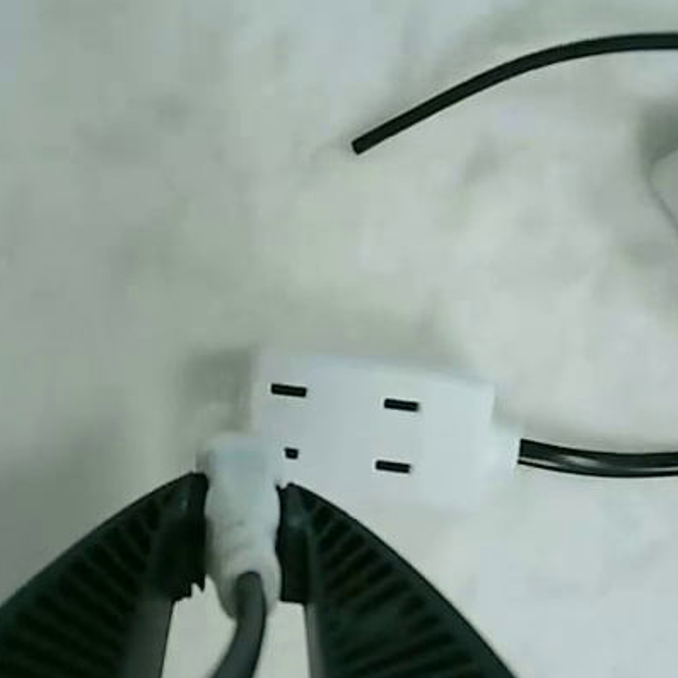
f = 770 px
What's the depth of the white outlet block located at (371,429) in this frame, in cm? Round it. 16cm
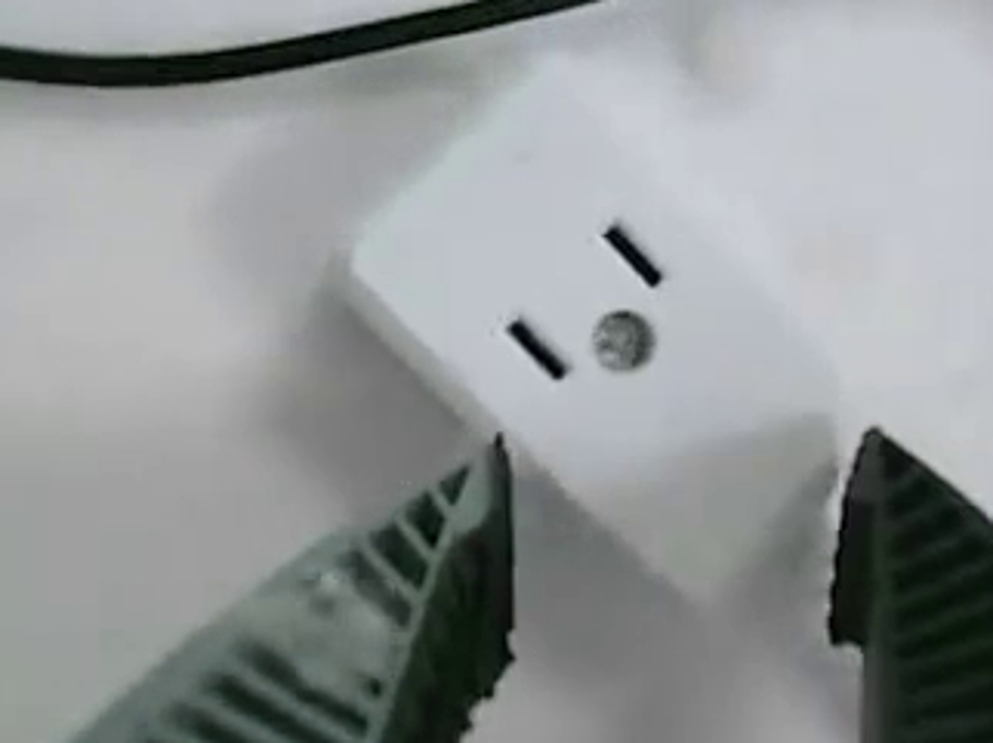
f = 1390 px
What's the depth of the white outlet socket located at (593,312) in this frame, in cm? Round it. 13cm
